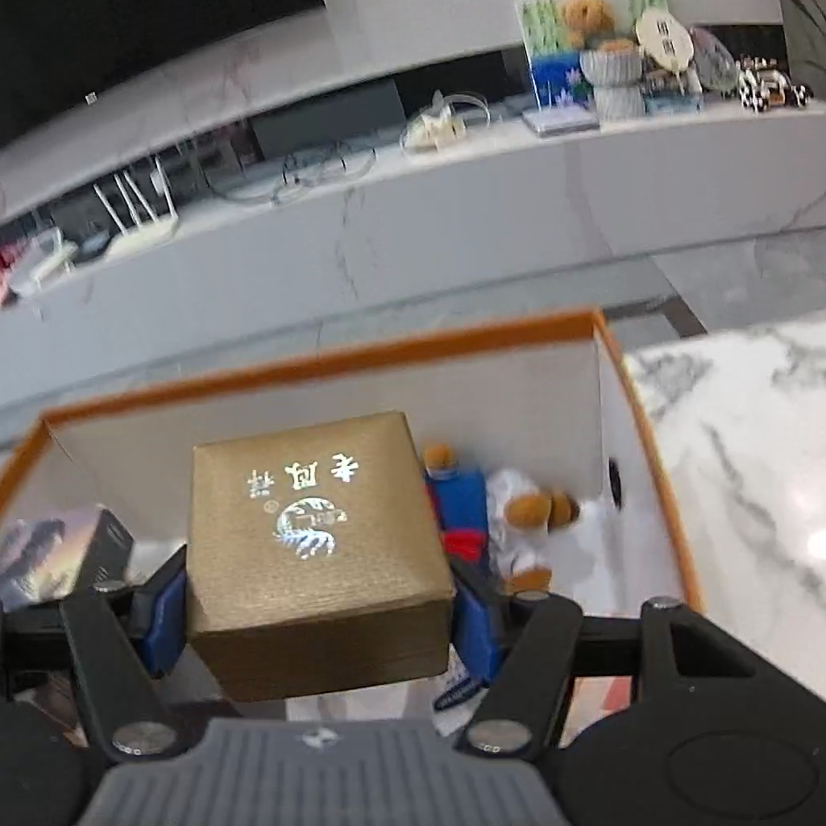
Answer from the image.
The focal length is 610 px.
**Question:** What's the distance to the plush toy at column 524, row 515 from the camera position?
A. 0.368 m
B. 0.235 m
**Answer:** B.

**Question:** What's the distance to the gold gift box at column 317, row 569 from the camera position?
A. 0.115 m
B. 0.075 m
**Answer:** A.

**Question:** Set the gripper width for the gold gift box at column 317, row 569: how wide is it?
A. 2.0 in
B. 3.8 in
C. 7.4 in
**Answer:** A.

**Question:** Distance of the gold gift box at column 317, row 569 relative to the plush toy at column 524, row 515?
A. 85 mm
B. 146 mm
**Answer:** B.

